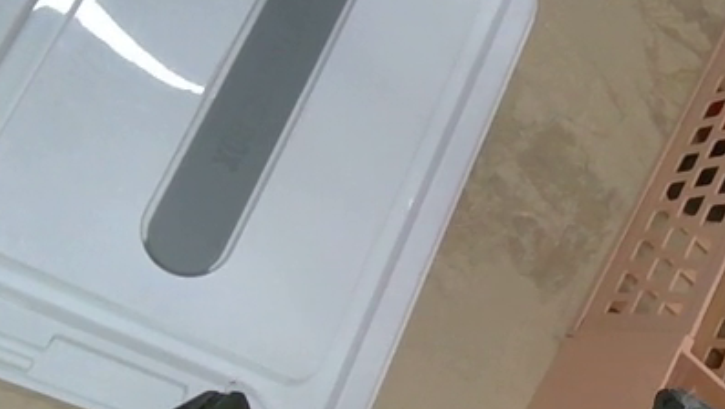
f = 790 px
Operator: I'd like the distance from the camera to the spot at (484, 117). No need to be exact. Answer in a sentence.
Robot: The picture puts the spot at (484, 117) at a depth of 398 mm.
Operator: Pick the nearer of the spot at (154, 42) and the spot at (492, 187). Answer in a sentence.
Robot: Depth-wise, of the spot at (154, 42) and the spot at (492, 187), the nearer is the spot at (154, 42).
Operator: What's the z-distance of the spot at (395, 37) from the camera? No need to be exact. Tell me briefly.
Robot: The camera depth at the spot at (395, 37) is 384 mm.
Operator: The spot at (439, 344) is how far from the camera? No need to be exact. Answer in a sentence.
Robot: The spot at (439, 344) has a depth from the camera of 390 mm.
Operator: Any idea how far the spot at (439, 344) is from the spot at (484, 117)? No need to be exact. Answer in a sentence.
Robot: The straight-line distance between the spot at (439, 344) and the spot at (484, 117) is 116 mm.
Operator: From where this photo was taken, how far away is the spot at (490, 137)? No need to be exact. Answer in a sentence.
Robot: Looking through the camera, the spot at (490, 137) is about 414 mm away.
